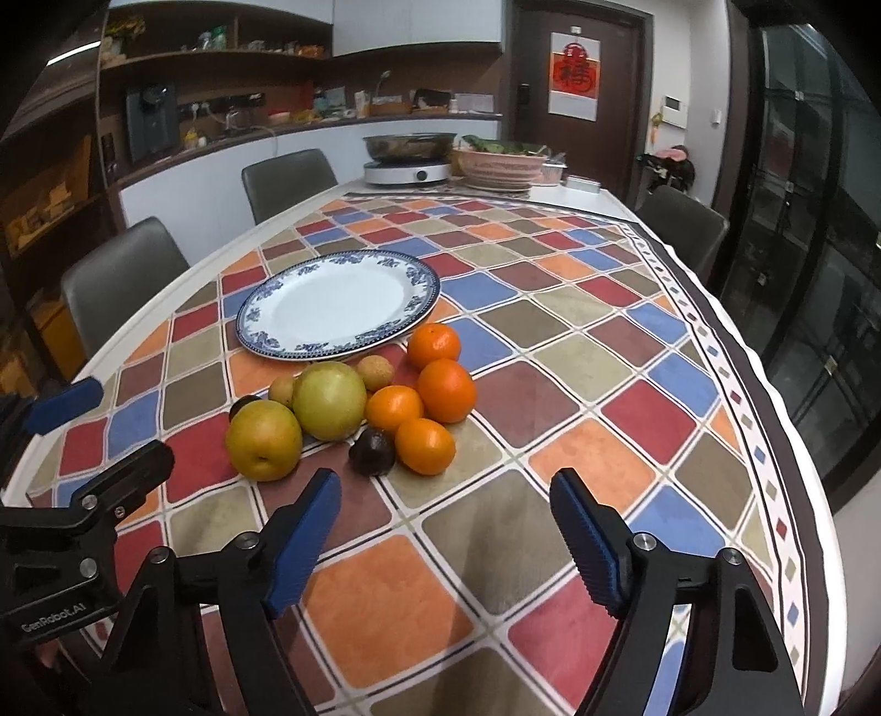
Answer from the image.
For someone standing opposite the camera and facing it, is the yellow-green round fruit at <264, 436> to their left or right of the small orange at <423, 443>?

Right

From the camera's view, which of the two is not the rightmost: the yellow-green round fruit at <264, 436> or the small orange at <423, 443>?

The yellow-green round fruit

